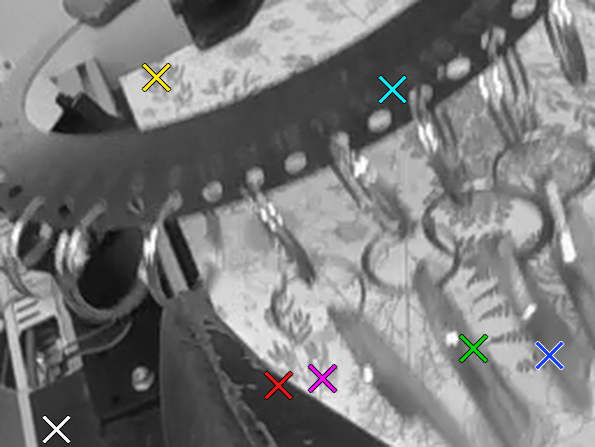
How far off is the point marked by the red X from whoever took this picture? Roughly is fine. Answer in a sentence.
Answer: It's about 104 millimetres away.
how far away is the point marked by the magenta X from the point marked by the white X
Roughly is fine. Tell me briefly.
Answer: Around 165 millimetres.
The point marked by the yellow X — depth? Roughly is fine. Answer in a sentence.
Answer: The depth is 855 millimetres.
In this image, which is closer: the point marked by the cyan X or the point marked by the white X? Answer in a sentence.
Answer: The point marked by the cyan X is the nearer one.
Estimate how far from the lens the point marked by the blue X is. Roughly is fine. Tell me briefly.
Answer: Depth: 559 millimetres.
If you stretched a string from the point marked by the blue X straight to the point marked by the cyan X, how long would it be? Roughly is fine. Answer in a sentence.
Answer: I get 402 millimetres.
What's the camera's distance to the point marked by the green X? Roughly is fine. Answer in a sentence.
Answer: I'd estimate 575 millimetres.
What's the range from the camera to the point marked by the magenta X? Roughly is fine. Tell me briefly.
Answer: 588 millimetres.
